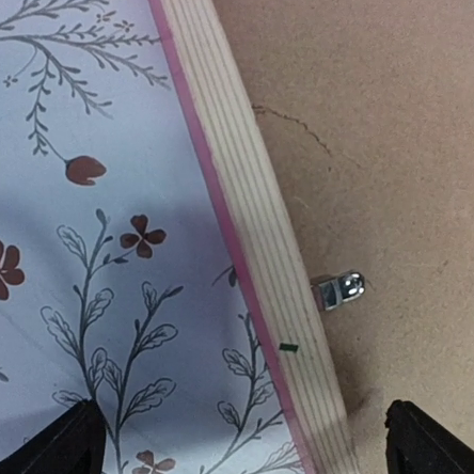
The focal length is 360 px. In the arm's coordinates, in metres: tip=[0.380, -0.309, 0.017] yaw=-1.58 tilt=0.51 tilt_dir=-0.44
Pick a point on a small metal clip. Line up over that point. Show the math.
Small metal clip: at (333, 291)
Spot straight below the gripper: (234, 405)
Gap right in the image ≈ 0.026 m
Gap up in the image ≈ 0.038 m
Image right, in the arm's axes = (cos(yaw), sin(yaw)) = (cos(-1.58), sin(-1.58)) = (-0.009, -1.000)
Image up, in the arm's axes = (-sin(yaw), cos(yaw)) = (1.000, -0.009)
Move = gap right × image right + gap up × image up = 0.026 × (-0.009, -1.000) + 0.038 × (1.000, -0.009) = (0.038, -0.026) m
New position = tip + move = (0.380, -0.309) + (0.038, -0.026) = (0.418, -0.335) m
Distance to move = √(0.038² + (-0.026)²) = 0.046 m
Lined up to begin with (within 0.02 m)? 0.046 ≥ 0.02, so no
